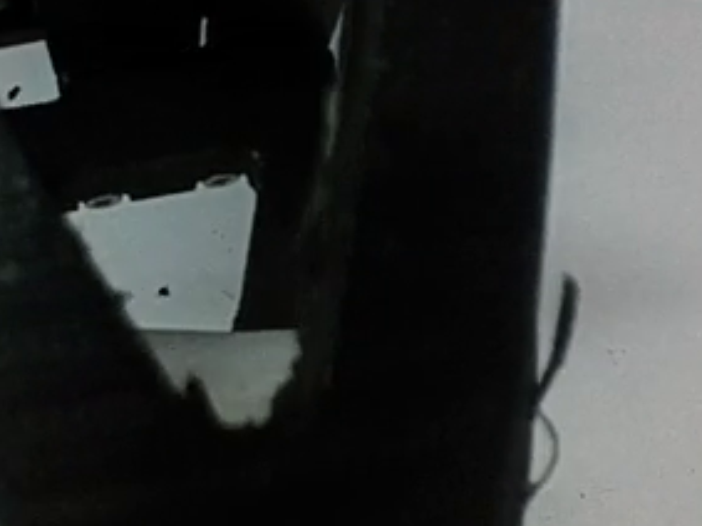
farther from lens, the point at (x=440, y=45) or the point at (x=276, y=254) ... the point at (x=276, y=254)
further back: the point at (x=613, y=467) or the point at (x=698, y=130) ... the point at (x=698, y=130)
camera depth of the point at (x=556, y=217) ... 366 mm
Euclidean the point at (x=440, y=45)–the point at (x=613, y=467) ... 295 mm
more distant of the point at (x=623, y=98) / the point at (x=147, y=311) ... the point at (x=623, y=98)
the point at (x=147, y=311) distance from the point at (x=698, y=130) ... 302 mm
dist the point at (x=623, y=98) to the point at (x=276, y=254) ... 344 mm
